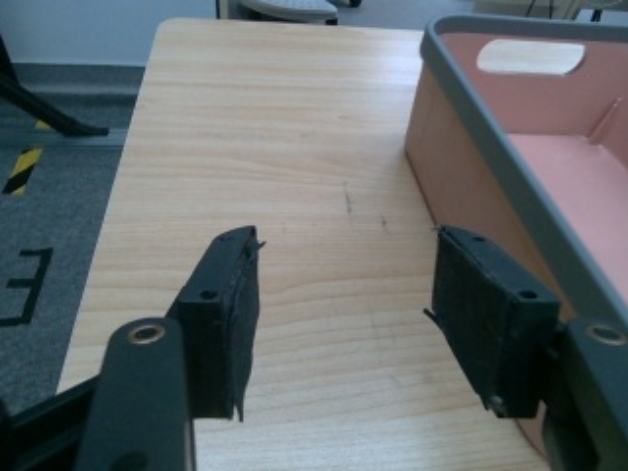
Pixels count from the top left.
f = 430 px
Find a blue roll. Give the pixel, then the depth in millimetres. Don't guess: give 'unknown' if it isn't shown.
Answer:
unknown
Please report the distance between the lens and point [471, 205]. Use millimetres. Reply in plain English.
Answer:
Estimated at 222mm.
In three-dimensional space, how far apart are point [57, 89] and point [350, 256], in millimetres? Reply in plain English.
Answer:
Somewhere around 1450mm.
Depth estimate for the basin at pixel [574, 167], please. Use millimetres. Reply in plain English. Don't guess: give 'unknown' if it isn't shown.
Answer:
I'd say 329mm.
